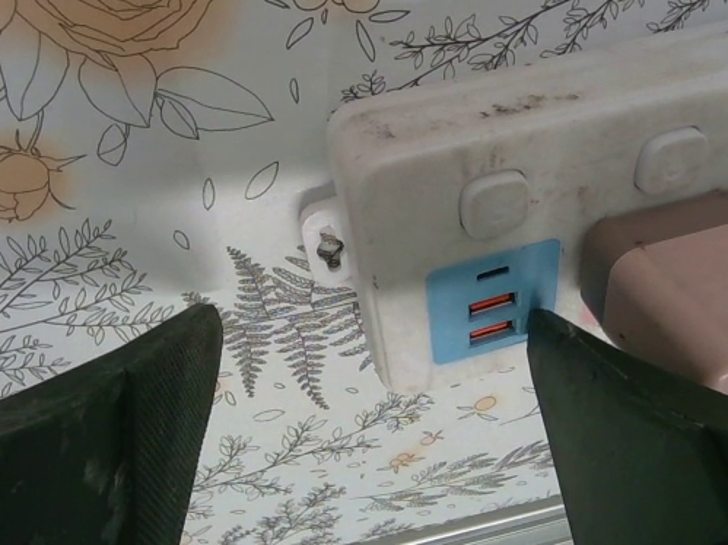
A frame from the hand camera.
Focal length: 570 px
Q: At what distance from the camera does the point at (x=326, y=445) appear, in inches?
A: Somewhere near 8.6 in.
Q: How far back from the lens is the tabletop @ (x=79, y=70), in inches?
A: 4.6 in.
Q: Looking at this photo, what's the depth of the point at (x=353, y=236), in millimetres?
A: Close to 123 mm.
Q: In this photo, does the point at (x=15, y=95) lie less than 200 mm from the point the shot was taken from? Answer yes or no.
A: yes
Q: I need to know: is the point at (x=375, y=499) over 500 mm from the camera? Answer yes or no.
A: no
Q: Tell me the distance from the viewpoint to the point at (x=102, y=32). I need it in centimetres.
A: The depth is 11.2 cm.
